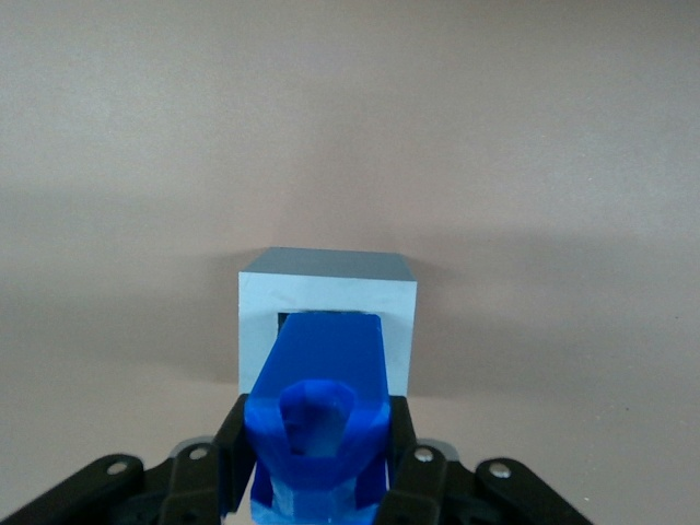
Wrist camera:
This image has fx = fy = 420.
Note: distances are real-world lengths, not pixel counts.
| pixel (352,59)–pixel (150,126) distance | 0.14 meters |
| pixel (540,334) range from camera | 0.31 meters |
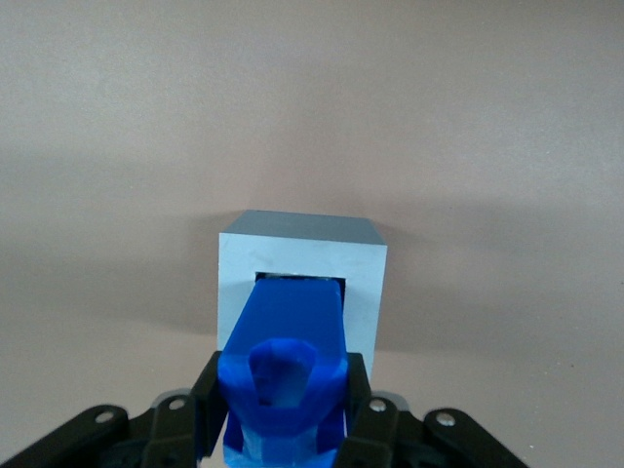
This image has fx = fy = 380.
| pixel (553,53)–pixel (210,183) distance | 0.26 meters |
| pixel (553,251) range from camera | 0.29 meters |
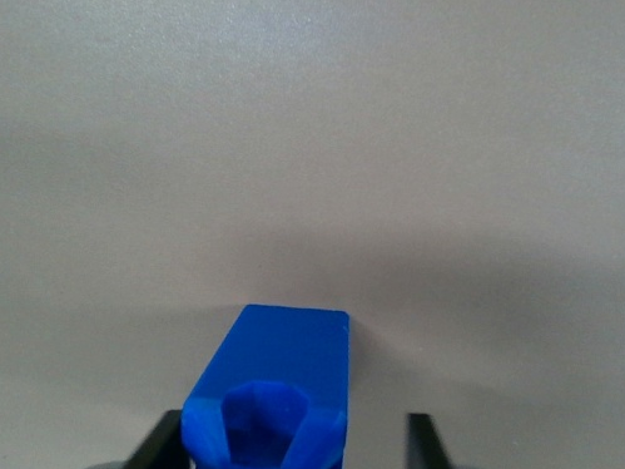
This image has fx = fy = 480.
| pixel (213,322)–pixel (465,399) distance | 0.12 meters |
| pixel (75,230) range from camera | 0.21 meters |
